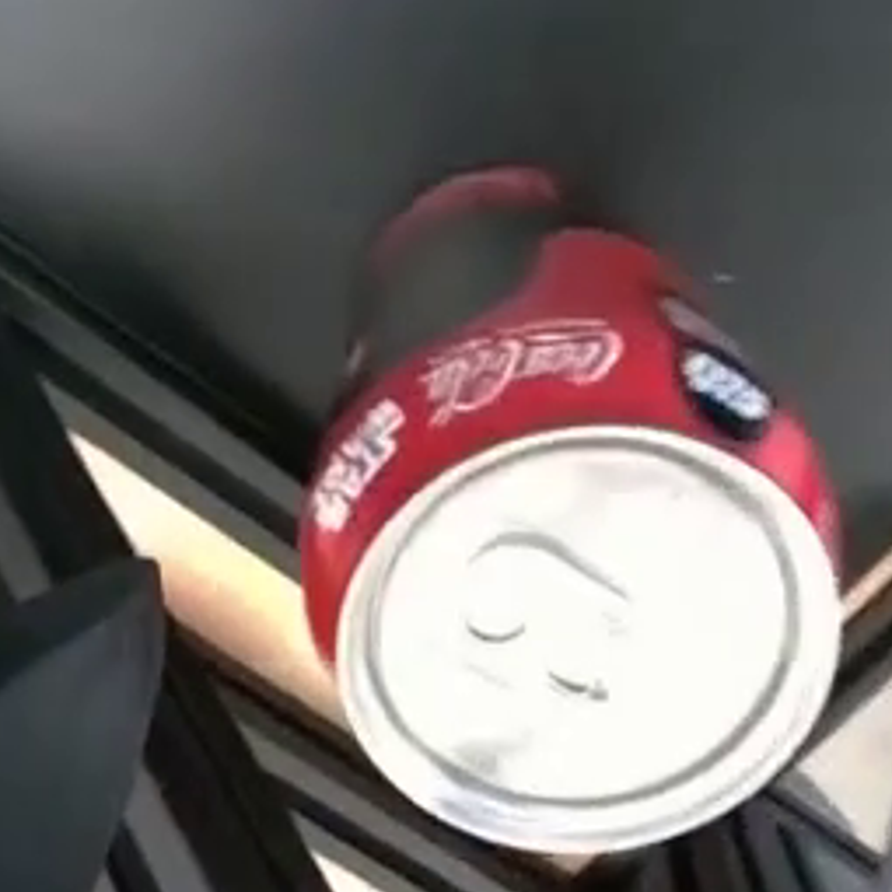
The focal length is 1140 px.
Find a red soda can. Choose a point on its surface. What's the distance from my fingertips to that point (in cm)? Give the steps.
Where the fingertips would meet: pixel (556, 605), depth ≈ 11.0 cm
Red soda can: pixel (578, 554), depth ≈ 14.1 cm
Ahead = object depth - fingertip depth = 14.1 - 11.0 = 3.1 cm
Right of the fingertips ≈ 0.6 cm
Down from the fingertips ≈ -0.1 cm
Distance = sqrt(ahead^2 + right^2 + down^2) = sqrt(3.1^2 + 0.6^2 + (-0.1)^2) = 3.2 cm
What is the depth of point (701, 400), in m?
0.138
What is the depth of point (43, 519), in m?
0.173
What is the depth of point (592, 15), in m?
0.225
